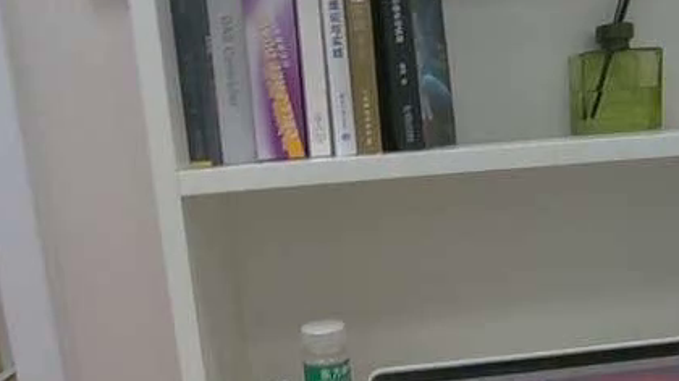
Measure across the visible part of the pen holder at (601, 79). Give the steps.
Physical span ~ 9.8 cm
Endpoints: (569, 79), (662, 79)
Apparent span = 662 - 569 = 93 px
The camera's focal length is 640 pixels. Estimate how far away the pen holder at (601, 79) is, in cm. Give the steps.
Depth = focal length * physical span / apparent span = 640 * 9.8 / 93 = 67.4 cm
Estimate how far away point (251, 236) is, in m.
0.711
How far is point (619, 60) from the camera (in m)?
0.684
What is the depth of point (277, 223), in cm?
71.2
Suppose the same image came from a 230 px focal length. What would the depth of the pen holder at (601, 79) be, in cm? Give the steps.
Depth = focal length * physical span / apparent span = 230 * 9.8 / 93 = 24.2 cm
